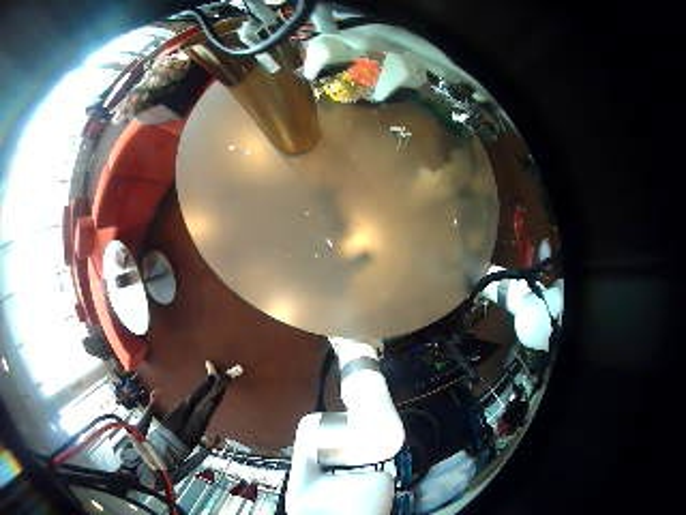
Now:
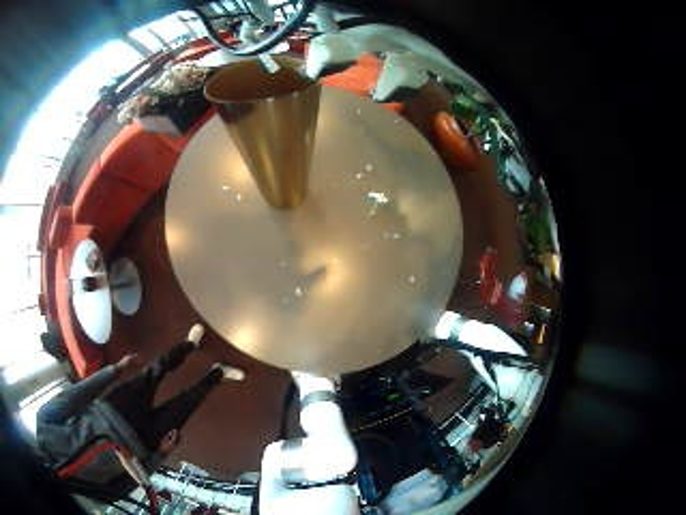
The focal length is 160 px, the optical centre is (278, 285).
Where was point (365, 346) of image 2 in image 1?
[411, 305]
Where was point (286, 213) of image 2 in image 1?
[302, 159]
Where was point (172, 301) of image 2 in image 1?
[206, 284]
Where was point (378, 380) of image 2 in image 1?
[424, 347]
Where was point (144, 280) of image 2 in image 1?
[176, 268]
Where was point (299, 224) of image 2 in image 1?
[318, 168]
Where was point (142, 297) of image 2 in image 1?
[177, 285]
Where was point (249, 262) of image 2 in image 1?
[270, 219]
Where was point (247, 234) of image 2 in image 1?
[263, 189]
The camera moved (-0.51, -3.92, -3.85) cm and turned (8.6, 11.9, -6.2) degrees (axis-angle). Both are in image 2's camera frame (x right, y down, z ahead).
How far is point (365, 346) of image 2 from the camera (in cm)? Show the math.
Same point in image 1: (411, 305)
Lens distortion: too large to triangulate
Depth by eye ≈ 36.3 cm
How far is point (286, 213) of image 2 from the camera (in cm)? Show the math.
Same point in image 1: (302, 159)
Lens distortion: too large to triangulate
Depth by eye ≈ 33.7 cm
